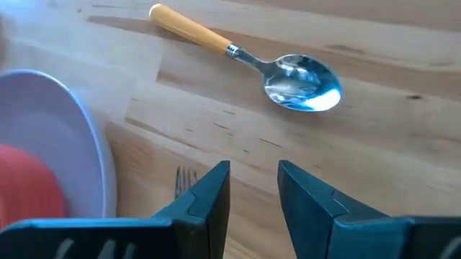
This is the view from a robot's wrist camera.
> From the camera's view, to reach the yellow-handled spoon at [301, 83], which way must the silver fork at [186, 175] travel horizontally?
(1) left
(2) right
2
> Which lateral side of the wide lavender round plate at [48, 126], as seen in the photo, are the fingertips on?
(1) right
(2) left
1
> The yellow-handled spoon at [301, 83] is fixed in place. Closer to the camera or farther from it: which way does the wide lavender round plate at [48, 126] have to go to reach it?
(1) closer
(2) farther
1
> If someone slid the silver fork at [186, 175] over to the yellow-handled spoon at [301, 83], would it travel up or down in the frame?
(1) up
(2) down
1
